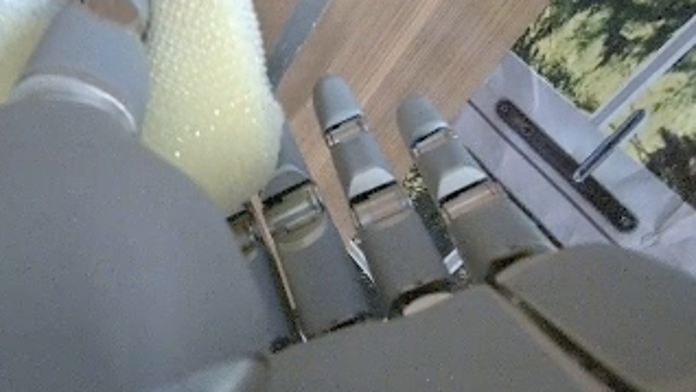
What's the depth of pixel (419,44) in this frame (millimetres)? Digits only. 290
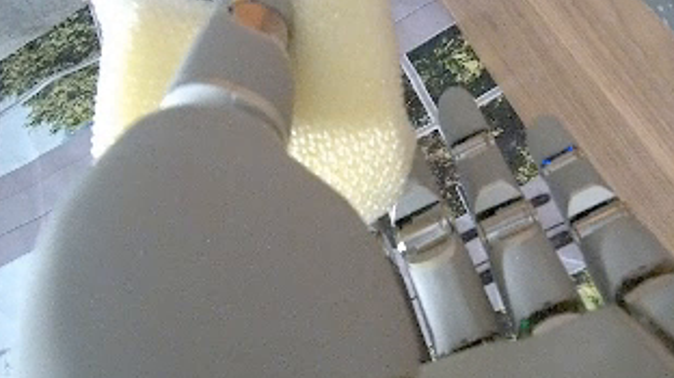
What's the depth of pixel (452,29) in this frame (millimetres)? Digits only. 621
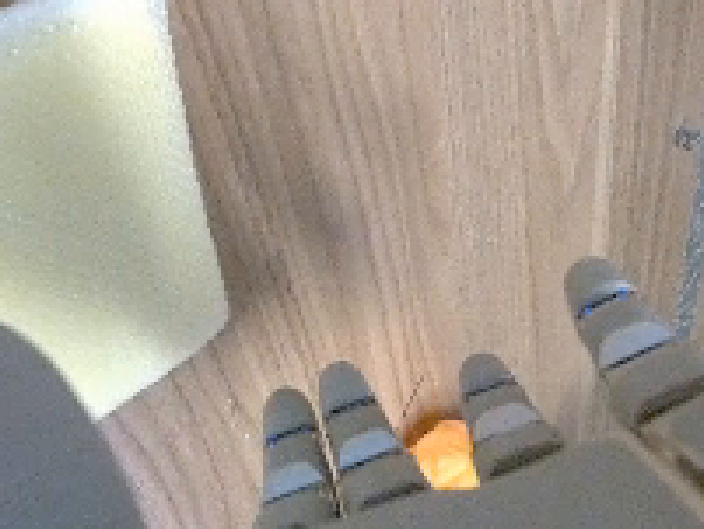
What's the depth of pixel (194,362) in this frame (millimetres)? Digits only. 250
